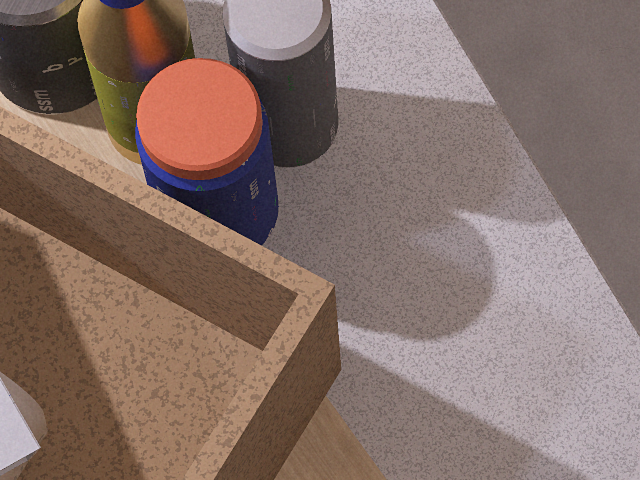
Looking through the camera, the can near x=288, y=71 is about 111.0cm away.
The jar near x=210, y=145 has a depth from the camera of 108.9cm.
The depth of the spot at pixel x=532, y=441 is 115.5cm.
